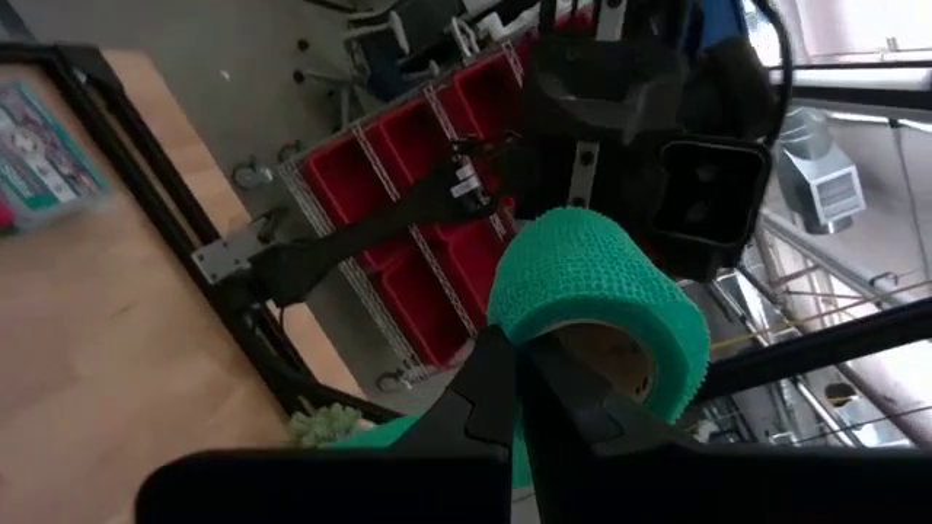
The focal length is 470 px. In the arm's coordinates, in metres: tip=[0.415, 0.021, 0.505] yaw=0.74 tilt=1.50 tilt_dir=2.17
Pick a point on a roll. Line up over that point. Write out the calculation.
Roll: pixel (597, 293)
Where the gripper would land: (512, 348)
Offset right in the image ≈ -0.008 m (measured parallel to the ground, though from here the point appears right of the landing spot)
Offset up in the image ≈ -0.005 m (measured parallel to the ground, though from here the point appears above the landing spot)
Image right, in the arm's axes = (cos(yaw), sin(yaw)) = (cos(0.74), sin(0.74)) = (0.738, 0.674)
Image up, in the arm's axes = (-sin(yaw), cos(yaw)) = (-0.674, 0.738)
Move = offset right × image right + offset up × image up = -0.008 × (0.738, 0.674) + (-0.005) × (-0.674, 0.738) = (-0.003, -0.009) m
Goal = tip + move = (0.415, 0.021) + (-0.003, -0.009) = (0.412, 0.012) m
Distance to move = √((-0.003)² + (-0.009)²) = 0.009 m
Lined up before the move (within 0.02 m)? 0.009 < 0.02, so yes
